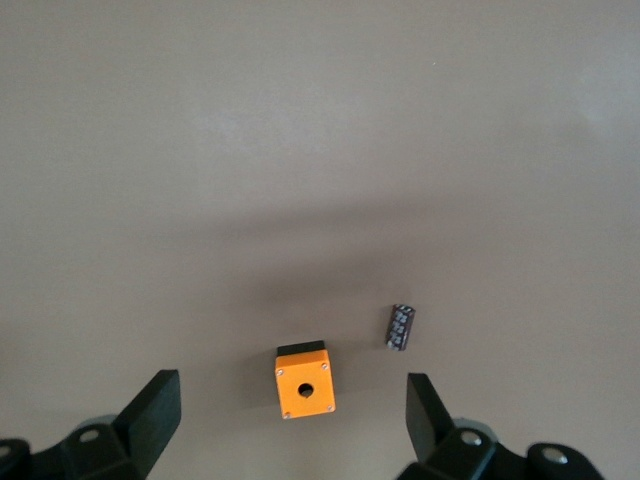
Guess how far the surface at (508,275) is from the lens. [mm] 582
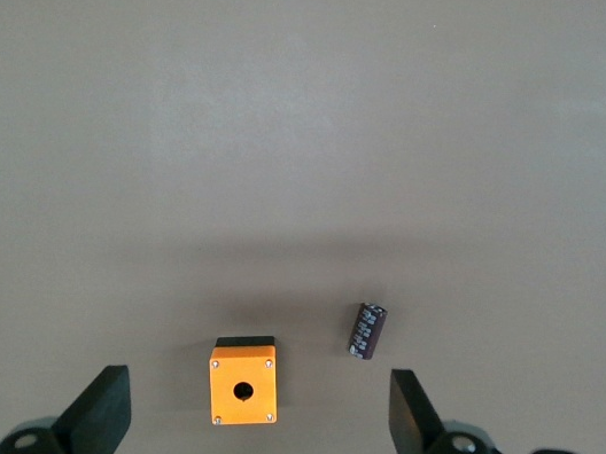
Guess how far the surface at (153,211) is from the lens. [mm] 519
